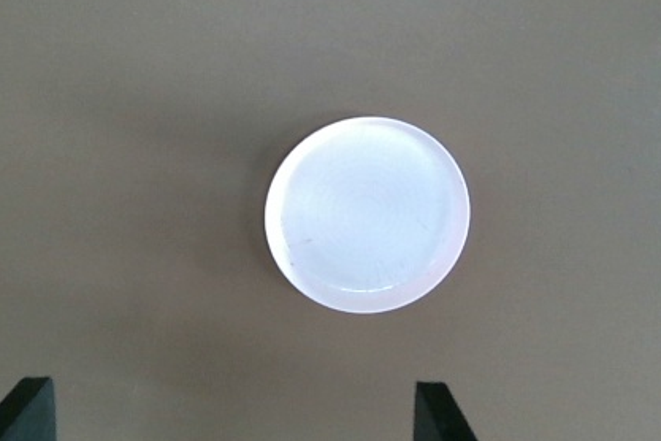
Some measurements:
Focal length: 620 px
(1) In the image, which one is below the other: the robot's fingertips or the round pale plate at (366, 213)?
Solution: The robot's fingertips.
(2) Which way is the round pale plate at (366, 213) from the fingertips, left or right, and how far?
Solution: 9.3 centimetres right.
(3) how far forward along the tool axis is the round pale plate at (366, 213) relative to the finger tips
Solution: 40.2 centimetres.
